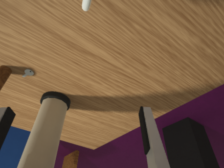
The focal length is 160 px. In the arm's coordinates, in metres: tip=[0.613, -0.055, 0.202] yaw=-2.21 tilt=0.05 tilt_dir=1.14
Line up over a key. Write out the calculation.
Key: at (28, 72)
Where the gripper would land: (98, 0)
Error right in the picture ≈ -0.189 m
Error up in the picture ≈ -0.175 m
Picture right, in the arm's axes = (cos(yaw), sin(yaw)) = (cos(-2.21), sin(-2.21)) = (-0.597, -0.803)
Picture up, in the arm's axes = (-sin(yaw), cos(yaw)) = (0.803, -0.597)
Move = error right * picture right + error up * picture up = -0.189 * (-0.597, -0.803) + (-0.175) * (0.803, -0.597) = (-0.028, 0.256) m
Goal = tip + move = (0.613, -0.055) + (-0.028, 0.256) = (0.585, 0.201) m
Length of the move = sqrt((-0.028)^2 + 0.256^2) = 0.258 m
Lined up already (within 0.02 m)? 0.258 >= 0.02, so no
